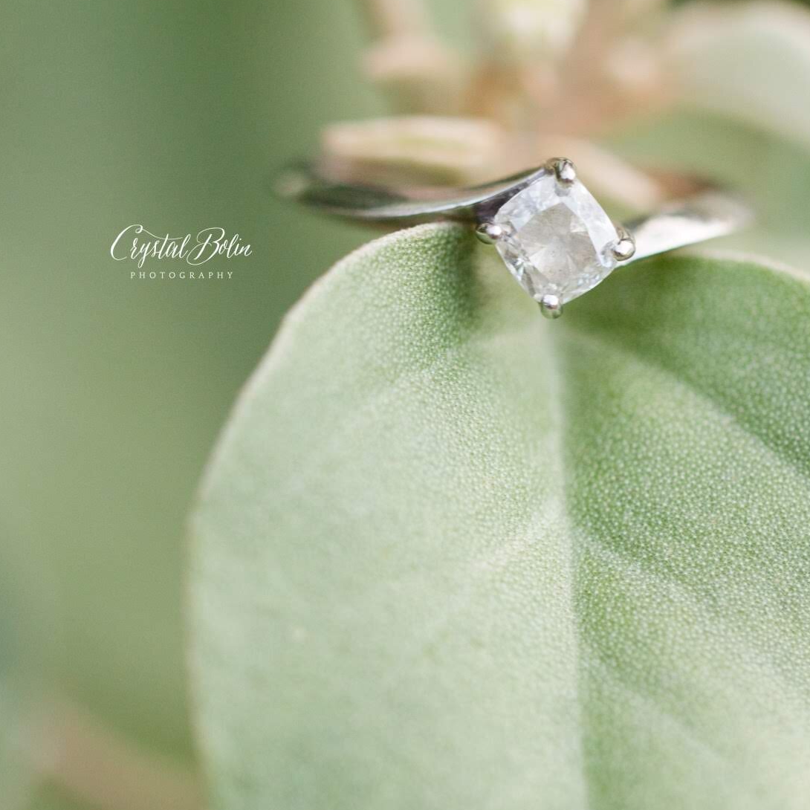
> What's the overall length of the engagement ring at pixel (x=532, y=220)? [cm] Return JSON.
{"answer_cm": 1.9}
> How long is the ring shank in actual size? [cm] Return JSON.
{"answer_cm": 2.0}
